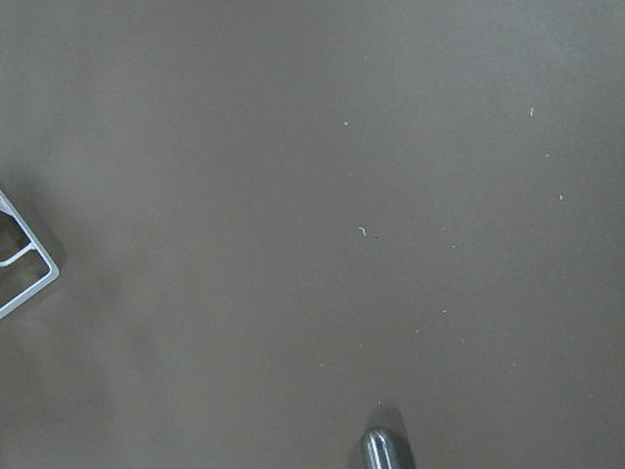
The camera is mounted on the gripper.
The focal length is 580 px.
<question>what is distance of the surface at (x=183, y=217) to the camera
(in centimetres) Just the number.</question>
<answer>44.1</answer>
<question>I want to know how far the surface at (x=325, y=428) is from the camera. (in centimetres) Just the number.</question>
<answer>41.4</answer>
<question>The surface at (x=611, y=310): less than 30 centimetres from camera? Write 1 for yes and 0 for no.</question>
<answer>0</answer>
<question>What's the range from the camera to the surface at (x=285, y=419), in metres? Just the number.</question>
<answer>0.414</answer>
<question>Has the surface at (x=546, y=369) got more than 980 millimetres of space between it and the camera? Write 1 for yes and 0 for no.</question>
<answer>0</answer>
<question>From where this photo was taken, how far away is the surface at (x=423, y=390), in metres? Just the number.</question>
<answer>0.423</answer>
